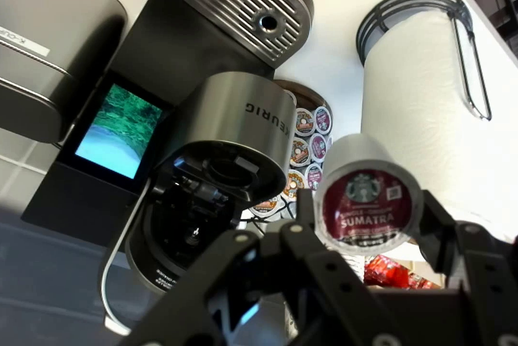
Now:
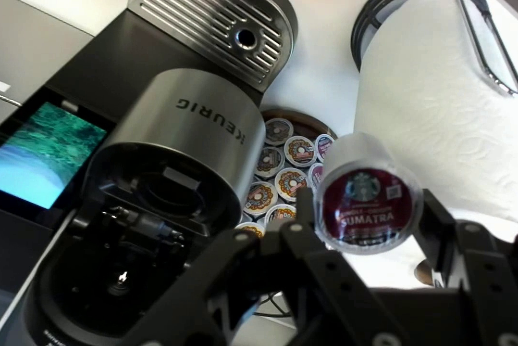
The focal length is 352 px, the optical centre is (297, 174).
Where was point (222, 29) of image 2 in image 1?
[249, 14]
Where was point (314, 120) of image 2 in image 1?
[313, 93]
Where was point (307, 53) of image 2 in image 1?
[317, 38]
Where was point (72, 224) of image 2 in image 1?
[152, 191]
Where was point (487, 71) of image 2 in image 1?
[468, 99]
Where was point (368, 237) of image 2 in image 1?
moved
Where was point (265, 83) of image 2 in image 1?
[279, 61]
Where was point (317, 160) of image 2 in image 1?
[316, 130]
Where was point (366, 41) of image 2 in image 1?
[373, 40]
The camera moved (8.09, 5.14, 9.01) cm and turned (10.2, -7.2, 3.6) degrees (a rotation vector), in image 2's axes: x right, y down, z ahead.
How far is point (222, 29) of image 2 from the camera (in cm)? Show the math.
Same point in image 1: (249, 14)
Lens distortion: small
Corrected for the turn = (249, 14) rotated by (-10.2, 7.2, -3.6) degrees = (288, 88)
Disparity in x = 288 - 222 = 66 px
Pixels from centre = 288 - 297 = -9 px
Depth = (focal length · move right - pixels from centre · move ahead) / disparity = (352 · 8.09 - (-9) · 9.01) / 66 = (2847.68 - (-81.09)) / 66 = 2928.77 / 66 = 44.4 cm
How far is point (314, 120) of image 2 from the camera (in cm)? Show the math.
Same point in image 1: (313, 93)
Lens distortion: small
Corrected for the turn = (313, 93) rotated by (-10.2, 7.2, -3.6) degrees = (354, 154)
Disparity in x = 354 - 314 = 40 px
Pixels from centre = 354 - 297 = 57 px
Depth = (focal length · move right - pixels from centre · move ahead) / disparity = (352 · 8.09 - 57 · 9.01) / 40 = (2847.68 - 513.57) / 40 = 2334.11 / 40 = 58.4 cm
